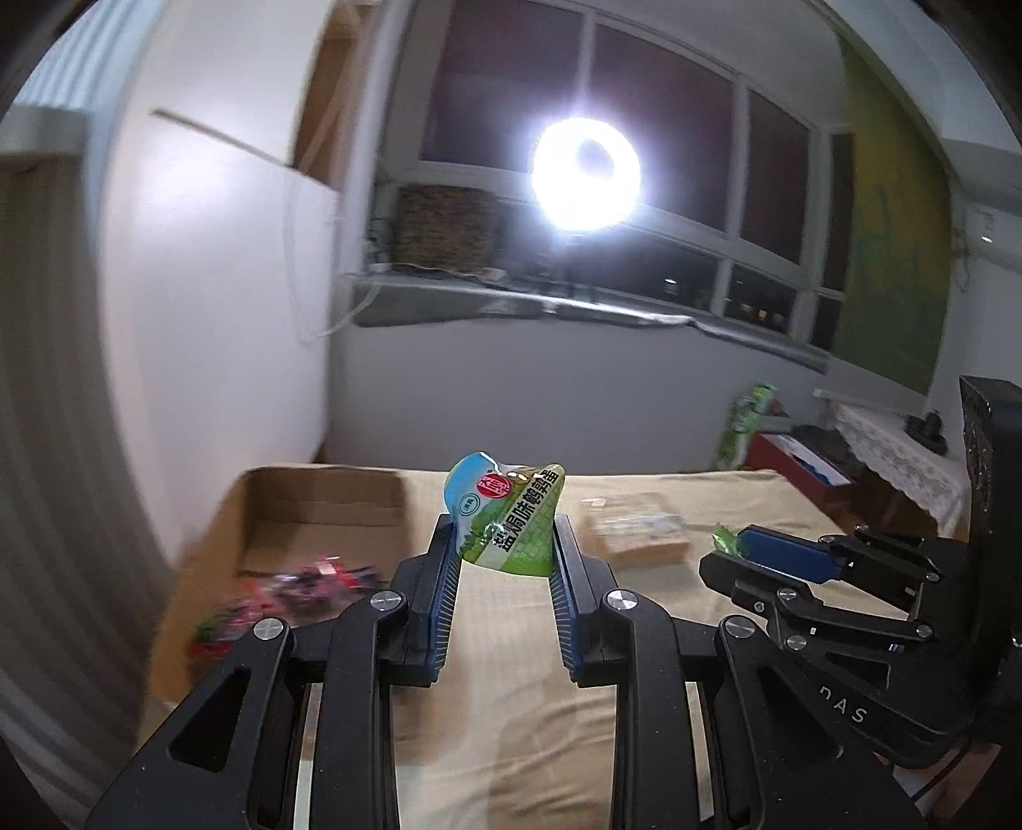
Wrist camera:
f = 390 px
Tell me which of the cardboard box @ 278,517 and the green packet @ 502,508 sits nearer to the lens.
green packet
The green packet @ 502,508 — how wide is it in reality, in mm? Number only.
30
